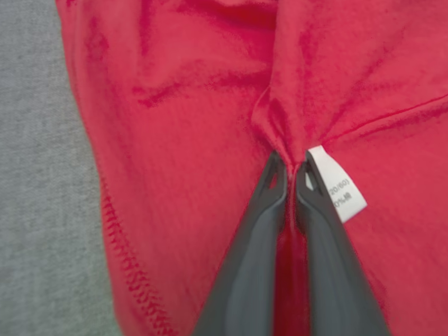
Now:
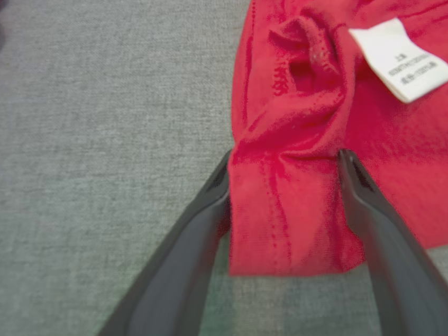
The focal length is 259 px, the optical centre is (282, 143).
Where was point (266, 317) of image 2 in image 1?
out of view
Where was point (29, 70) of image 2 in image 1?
out of view
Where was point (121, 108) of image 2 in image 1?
out of view
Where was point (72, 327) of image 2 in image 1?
out of view
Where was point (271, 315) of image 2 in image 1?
out of view
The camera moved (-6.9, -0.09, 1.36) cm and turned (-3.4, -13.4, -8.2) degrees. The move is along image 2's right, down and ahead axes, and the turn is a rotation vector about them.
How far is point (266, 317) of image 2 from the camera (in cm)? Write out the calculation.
Match in image 1: out of view, so can't triangulate
Depth: about 7.6 cm
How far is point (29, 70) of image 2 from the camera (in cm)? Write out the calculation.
Match in image 1: out of view, so can't triangulate
Depth: about 11.6 cm
